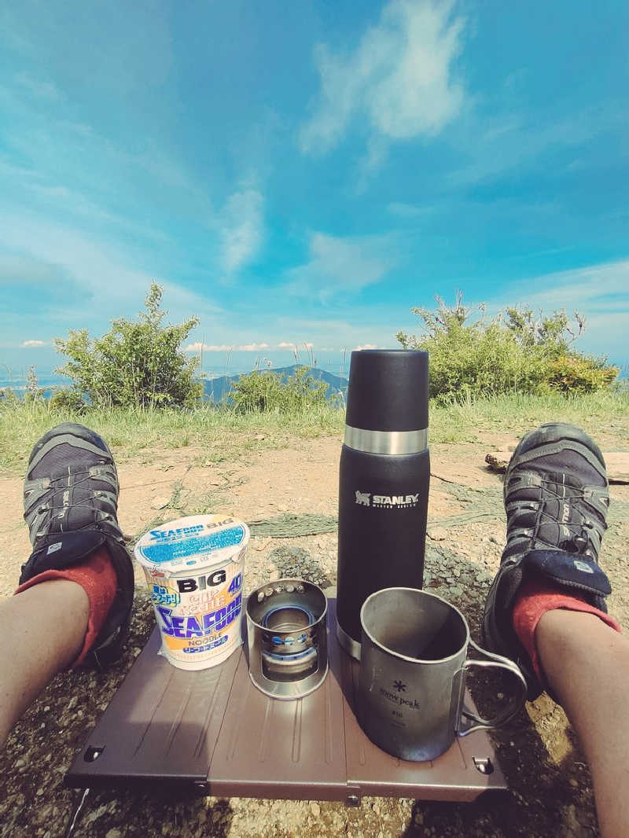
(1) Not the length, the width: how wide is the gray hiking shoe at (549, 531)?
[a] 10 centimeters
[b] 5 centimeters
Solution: a
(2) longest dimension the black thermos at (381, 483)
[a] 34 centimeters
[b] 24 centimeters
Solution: b
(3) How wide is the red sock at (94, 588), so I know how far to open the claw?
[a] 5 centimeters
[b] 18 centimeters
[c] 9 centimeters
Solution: c
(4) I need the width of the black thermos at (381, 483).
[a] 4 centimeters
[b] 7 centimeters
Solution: b
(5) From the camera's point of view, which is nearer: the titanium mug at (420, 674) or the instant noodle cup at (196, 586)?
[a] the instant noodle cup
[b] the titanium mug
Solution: b
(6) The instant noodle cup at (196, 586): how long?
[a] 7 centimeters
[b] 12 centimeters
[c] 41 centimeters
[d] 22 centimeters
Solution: b
